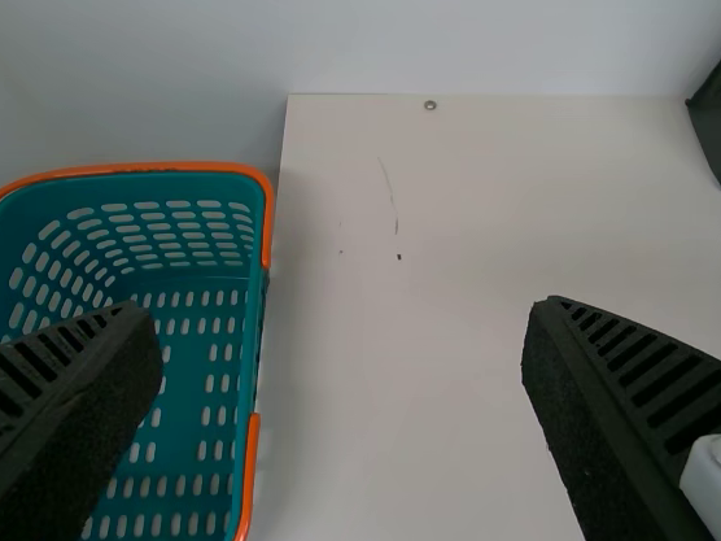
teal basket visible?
Yes.
